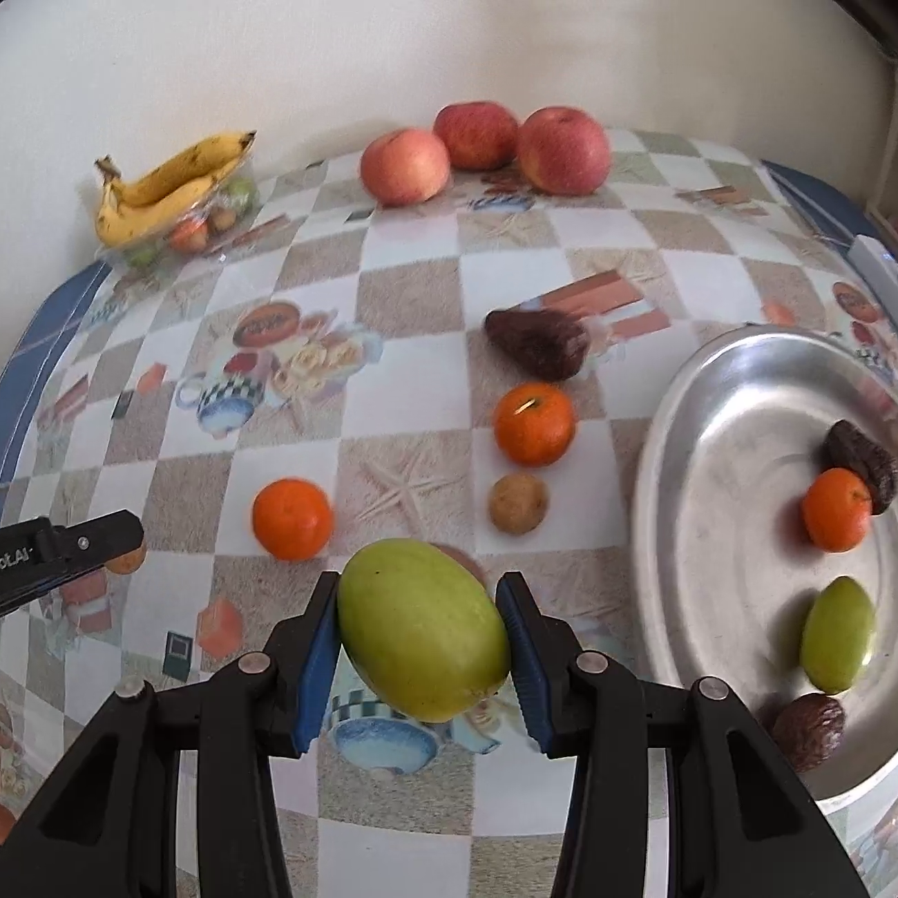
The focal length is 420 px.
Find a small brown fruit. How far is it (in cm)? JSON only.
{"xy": [517, 500], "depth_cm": 15.9}
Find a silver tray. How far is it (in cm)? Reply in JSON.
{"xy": [728, 568], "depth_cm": 14.4}
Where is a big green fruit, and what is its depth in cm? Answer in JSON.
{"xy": [425, 637], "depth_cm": 8.8}
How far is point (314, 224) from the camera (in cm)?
30.4
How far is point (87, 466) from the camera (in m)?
0.253
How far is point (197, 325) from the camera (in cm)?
28.0
